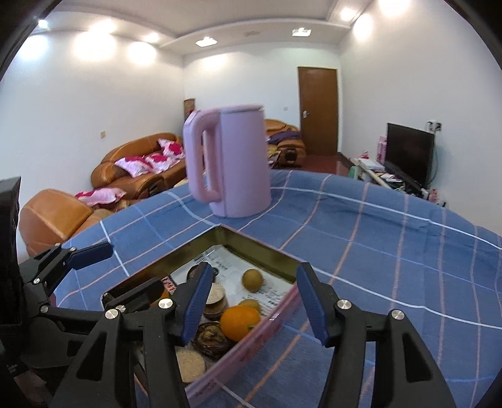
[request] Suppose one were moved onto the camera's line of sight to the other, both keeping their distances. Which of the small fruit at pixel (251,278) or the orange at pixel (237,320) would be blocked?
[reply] The small fruit.
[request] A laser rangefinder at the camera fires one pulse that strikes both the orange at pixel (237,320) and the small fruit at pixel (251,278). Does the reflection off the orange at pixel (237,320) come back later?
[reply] No.
